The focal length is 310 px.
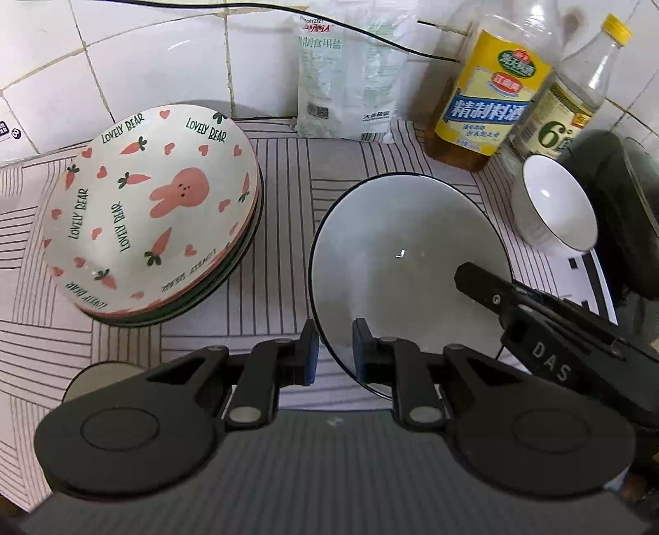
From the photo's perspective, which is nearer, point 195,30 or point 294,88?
point 195,30

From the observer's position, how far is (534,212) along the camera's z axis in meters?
0.238

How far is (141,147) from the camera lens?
0.787 feet

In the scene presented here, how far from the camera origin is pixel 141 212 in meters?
0.219

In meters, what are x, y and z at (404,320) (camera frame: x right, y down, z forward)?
(0.042, 0.037, 0.186)

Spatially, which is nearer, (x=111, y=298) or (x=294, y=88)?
(x=111, y=298)

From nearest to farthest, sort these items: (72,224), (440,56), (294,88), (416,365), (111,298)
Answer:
(416,365)
(111,298)
(72,224)
(440,56)
(294,88)

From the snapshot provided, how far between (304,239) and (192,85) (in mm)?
205

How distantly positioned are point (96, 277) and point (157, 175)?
10.5 centimetres

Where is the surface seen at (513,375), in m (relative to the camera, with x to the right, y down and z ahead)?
(0.050, 0.032, 0.072)

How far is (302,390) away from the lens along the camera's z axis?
0.208 meters

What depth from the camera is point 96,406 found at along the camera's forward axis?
5.1cm

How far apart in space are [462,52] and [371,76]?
114 millimetres

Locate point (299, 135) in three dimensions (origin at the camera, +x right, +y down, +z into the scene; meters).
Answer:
(-0.038, -0.131, 0.303)

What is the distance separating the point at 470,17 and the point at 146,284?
37.5cm

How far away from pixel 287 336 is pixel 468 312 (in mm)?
129

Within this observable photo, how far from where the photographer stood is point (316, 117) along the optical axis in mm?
264

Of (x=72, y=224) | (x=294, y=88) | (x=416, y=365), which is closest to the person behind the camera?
(x=416, y=365)

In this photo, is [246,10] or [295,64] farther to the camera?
[295,64]

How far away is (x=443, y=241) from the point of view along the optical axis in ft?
0.616

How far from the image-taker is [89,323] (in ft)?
0.649

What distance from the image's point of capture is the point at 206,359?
0.084 metres

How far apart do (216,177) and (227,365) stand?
0.635 ft
